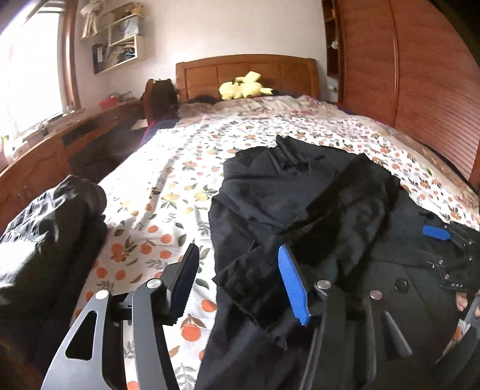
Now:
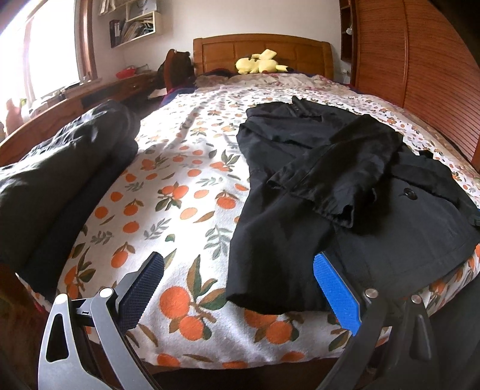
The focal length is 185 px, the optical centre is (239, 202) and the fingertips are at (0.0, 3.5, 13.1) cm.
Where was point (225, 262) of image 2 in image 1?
out of view
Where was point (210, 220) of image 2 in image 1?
[176, 356]
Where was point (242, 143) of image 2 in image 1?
[213, 228]
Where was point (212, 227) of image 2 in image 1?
[178, 365]
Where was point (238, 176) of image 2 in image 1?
[206, 282]
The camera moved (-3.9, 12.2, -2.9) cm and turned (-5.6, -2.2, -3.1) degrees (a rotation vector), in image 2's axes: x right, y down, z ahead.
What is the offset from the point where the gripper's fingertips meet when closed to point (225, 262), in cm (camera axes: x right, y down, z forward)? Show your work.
Match in image 1: out of view, so can't triangulate
Depth by eye ≈ 14.0 cm
Right of the camera ≈ -1.0 cm
Down from the camera ≈ 4.7 cm
Offset = (right, down, depth) - fingertips = (-1.0, 4.7, 14.0) - (0.0, 3.5, 13.1) = (-1.0, 1.2, 0.9) cm
Is that point where the fingertips would close? maybe
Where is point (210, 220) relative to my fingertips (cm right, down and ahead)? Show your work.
Match in image 1: (176, 356)
Lens distortion: too large to triangulate
Depth by eye ≈ 17.7 cm
Right of the camera = (x - centre x) × depth / focal length = (210 - 239) × 17.7 / 185 = -2.8 cm
Down from the camera = (y - centre y) × depth / focal length = (220 - 202) × 17.7 / 185 = 1.7 cm
Offset = (right, down, depth) - fingertips = (-2.8, 1.7, 17.7) - (0.0, 3.5, 13.1) = (-2.8, -1.8, 4.6) cm
Is that point where the fingertips would close? no
